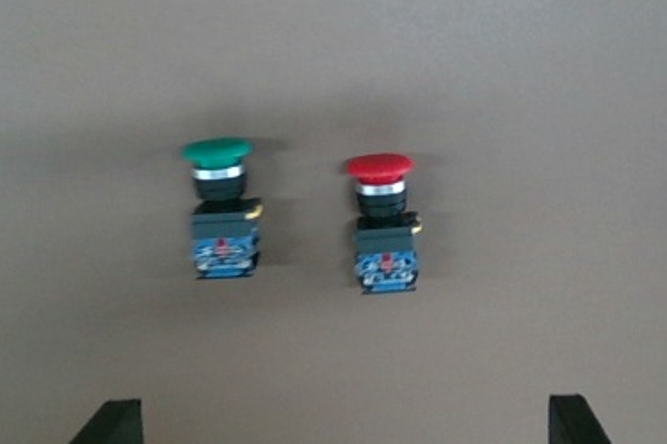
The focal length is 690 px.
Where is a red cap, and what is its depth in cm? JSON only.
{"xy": [377, 169], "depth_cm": 39.2}
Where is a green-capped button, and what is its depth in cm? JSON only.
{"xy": [212, 155], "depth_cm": 38.9}
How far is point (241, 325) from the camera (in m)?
0.43
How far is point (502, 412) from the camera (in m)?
0.45
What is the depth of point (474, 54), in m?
0.41
